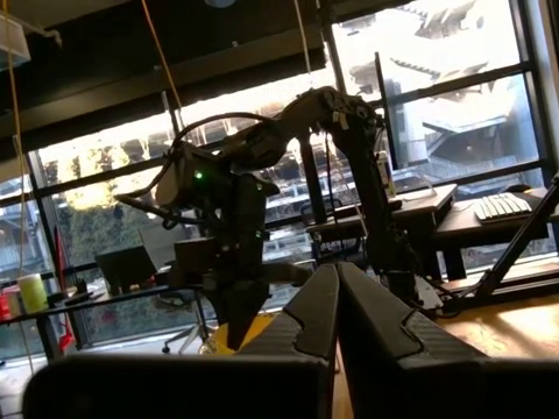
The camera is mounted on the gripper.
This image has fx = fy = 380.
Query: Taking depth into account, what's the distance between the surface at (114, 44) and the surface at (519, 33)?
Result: 3.48 m
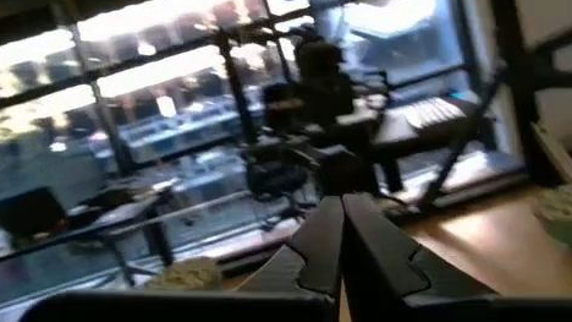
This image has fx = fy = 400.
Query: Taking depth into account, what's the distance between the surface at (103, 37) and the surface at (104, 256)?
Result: 1.78 m
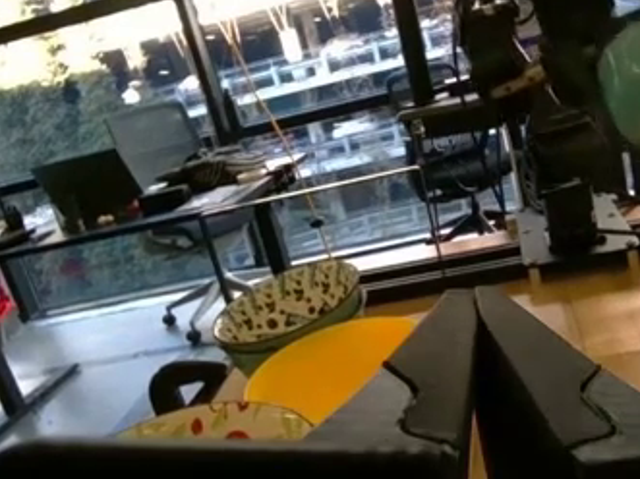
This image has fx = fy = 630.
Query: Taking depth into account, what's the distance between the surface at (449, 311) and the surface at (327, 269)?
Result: 0.43 m
